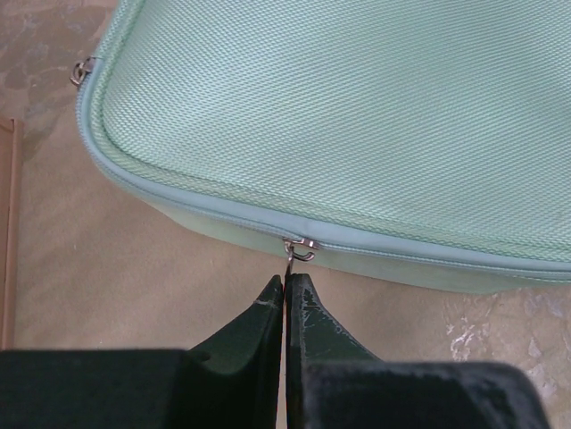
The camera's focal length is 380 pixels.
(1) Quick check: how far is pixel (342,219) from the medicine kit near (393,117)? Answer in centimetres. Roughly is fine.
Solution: Best guess: 5 cm.
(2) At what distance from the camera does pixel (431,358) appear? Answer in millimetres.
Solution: I'd estimate 33 mm.
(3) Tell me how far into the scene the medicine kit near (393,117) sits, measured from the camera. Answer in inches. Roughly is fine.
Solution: 6 in or so.
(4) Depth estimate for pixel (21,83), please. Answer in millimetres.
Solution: Estimated at 261 mm.
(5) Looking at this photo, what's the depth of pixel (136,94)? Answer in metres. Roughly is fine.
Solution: Somewhere near 0.15 m.
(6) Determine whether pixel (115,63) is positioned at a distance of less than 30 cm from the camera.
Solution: Yes
